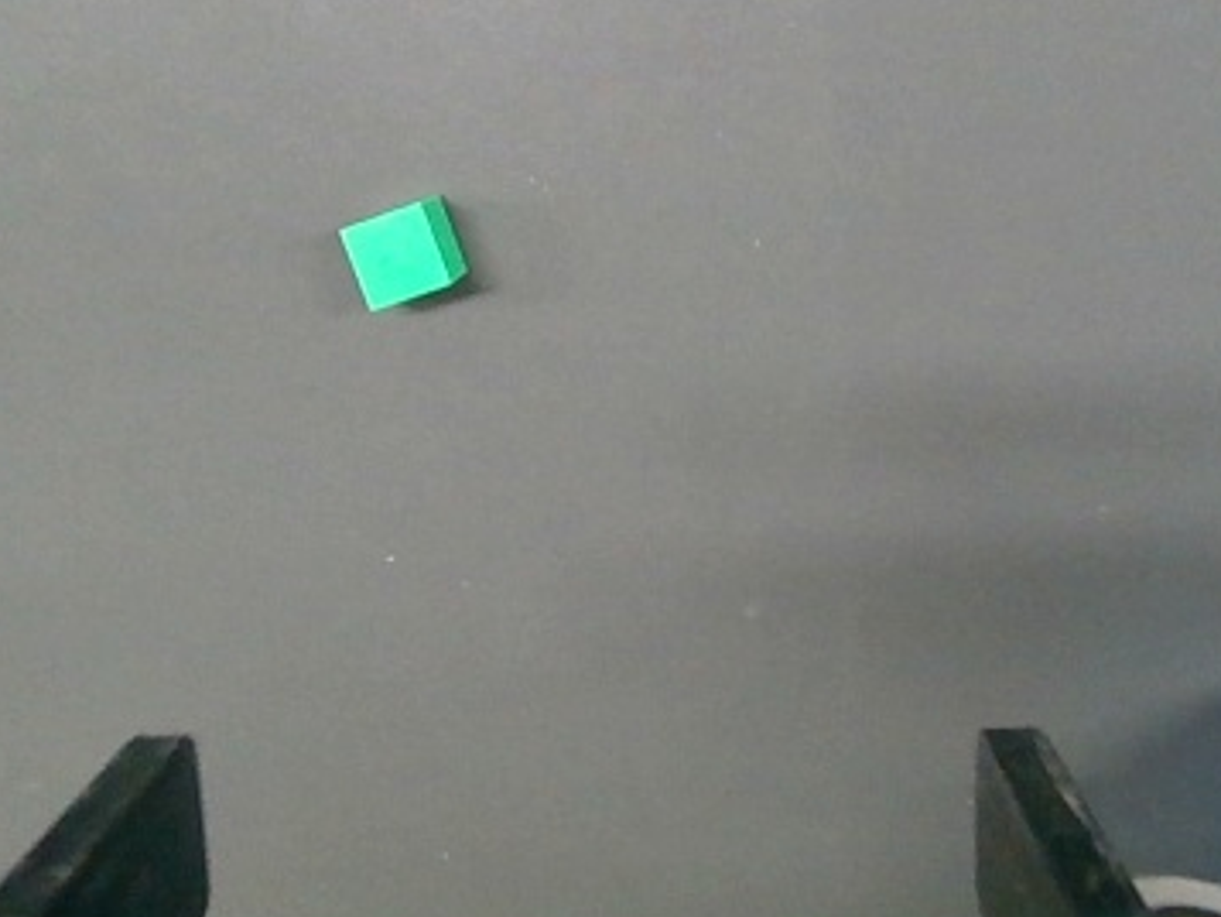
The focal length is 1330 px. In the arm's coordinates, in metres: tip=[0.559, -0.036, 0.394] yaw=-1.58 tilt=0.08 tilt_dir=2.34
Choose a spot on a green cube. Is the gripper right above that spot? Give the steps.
Green cube: pixel (405, 254)
Going straight down, the gripper lands at: (707, 330)
Offset right in the image ~ -0.118 m
Offset up in the image ~ 0.038 m
Image right, in the arm's axes = (cos(yaw), sin(yaw)) = (cos(-1.58), sin(-1.58)) = (-0.009, -1.000)
Image up, in the arm's axes = (-sin(yaw), cos(yaw)) = (1.000, -0.009)
Move = offset right * image right + offset up * image up = -0.118 * (-0.009, -1.000) + 0.038 * (1.000, -0.009) = (0.039, 0.118) m
Target = tip + move = (0.559, -0.036) + (0.039, 0.118) = (0.598, 0.082) m
Distance to move = sqrt(0.039**2 + 0.118**2) = 0.124 m
Lined up (within 0.02 m)? 0.124 >= 0.02, so no
